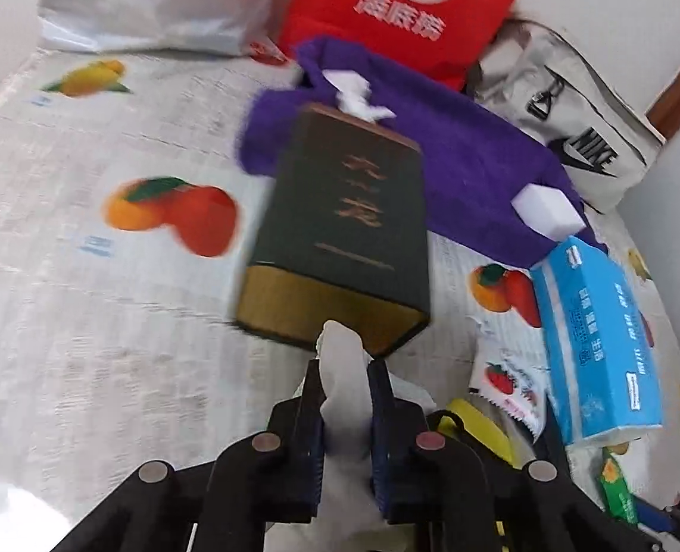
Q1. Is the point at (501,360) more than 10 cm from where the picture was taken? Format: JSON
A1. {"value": true}

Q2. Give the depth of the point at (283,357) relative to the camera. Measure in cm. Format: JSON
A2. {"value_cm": 17.6}

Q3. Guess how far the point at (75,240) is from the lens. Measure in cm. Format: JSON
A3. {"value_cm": 16.2}

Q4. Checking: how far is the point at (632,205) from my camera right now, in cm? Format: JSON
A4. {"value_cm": 60.2}

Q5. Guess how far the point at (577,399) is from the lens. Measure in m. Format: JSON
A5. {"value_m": 0.201}

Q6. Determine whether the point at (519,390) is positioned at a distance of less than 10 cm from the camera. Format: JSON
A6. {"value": false}

